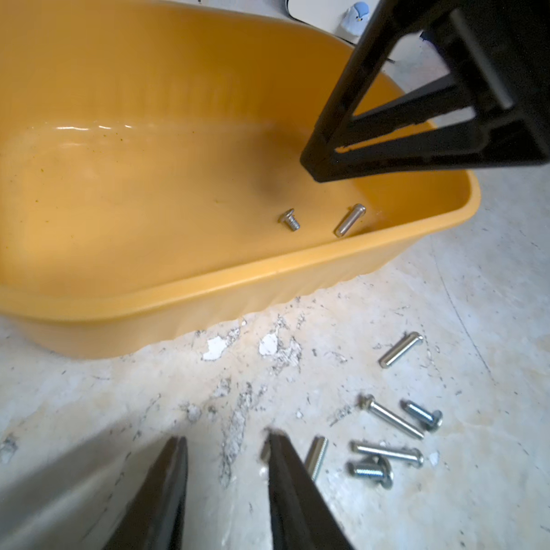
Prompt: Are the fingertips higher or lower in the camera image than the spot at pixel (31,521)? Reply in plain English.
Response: The fingertips are higher in the camera image.

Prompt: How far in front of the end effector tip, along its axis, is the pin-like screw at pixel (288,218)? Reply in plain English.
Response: The forward offset of the pin-like screw at pixel (288,218) from the gripper's fingertips along the approach axis is 12.8 centimetres.

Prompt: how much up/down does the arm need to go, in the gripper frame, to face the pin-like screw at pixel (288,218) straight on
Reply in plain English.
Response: The gripper's vertical error to the pin-like screw at pixel (288,218), expressed in its own frame, is 3.0 centimetres up.

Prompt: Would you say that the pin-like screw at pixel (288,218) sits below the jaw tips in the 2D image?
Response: No.

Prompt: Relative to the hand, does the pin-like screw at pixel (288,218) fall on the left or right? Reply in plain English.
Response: In the photo, the pin-like screw at pixel (288,218) is found to the right of the gripper.

